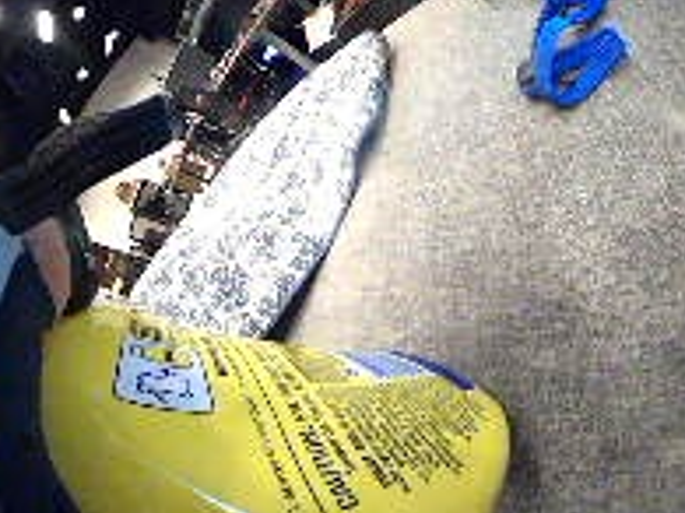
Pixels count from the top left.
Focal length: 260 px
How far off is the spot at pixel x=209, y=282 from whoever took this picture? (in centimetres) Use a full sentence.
The range from the camera to the spot at pixel x=209, y=282 is 21.1 cm.
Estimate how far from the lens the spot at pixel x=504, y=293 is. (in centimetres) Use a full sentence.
From where the picture was taken, the spot at pixel x=504, y=293 is about 9.6 cm away.
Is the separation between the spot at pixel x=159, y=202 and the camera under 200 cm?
no
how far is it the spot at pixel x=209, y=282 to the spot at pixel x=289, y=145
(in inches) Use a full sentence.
As the crow flies, the spot at pixel x=209, y=282 to the spot at pixel x=289, y=145 is 6.0 in.
